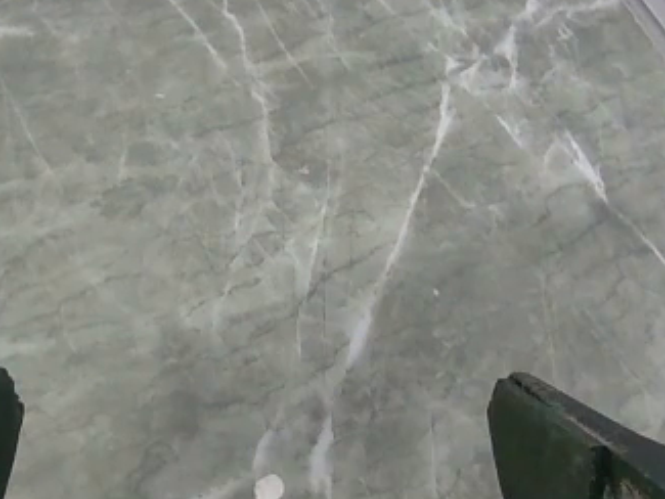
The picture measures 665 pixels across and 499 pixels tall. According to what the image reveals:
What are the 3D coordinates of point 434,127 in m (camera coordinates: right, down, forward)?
(0.036, -0.043, 0.289)

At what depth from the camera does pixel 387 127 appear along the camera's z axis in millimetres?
286

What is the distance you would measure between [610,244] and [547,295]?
0.107 ft

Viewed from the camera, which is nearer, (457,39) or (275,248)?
(275,248)

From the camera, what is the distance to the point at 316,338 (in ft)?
0.766

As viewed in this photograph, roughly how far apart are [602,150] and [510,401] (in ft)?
0.582

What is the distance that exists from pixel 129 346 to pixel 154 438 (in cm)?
2.9

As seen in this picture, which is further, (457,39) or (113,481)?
(457,39)

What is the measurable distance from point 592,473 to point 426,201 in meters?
0.172

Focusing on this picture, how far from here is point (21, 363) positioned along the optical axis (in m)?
0.217

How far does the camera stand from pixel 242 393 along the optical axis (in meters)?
0.220

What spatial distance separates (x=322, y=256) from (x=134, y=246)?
5.8 centimetres

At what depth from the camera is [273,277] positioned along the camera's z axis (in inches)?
9.59

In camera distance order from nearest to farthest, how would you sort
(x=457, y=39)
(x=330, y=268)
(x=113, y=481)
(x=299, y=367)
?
1. (x=113, y=481)
2. (x=299, y=367)
3. (x=330, y=268)
4. (x=457, y=39)

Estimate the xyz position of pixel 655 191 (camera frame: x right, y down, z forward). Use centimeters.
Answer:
(11.1, -2.0, 28.5)

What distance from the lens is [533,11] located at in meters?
0.334

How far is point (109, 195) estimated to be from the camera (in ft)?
0.832

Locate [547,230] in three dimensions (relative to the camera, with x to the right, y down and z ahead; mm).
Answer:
(70, -6, 268)

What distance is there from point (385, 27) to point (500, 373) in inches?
5.90

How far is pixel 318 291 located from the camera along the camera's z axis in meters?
0.243

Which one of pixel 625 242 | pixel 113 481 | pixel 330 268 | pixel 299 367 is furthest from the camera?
pixel 625 242

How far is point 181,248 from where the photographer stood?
0.245 m

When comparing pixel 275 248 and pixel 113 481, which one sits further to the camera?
pixel 275 248
